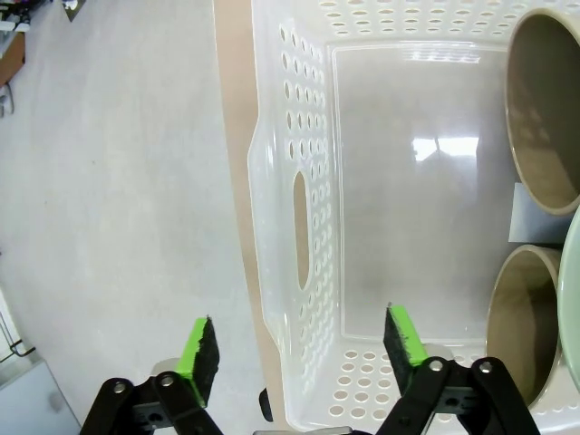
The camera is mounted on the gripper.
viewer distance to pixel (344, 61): 16.6 cm.
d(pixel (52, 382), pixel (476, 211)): 342.2 cm.
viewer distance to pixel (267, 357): 23.8 cm.
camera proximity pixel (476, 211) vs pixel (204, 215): Pixel (476, 211).
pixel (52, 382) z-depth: 220.5 cm.
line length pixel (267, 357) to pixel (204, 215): 104.2 cm.
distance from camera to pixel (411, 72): 15.6 cm.
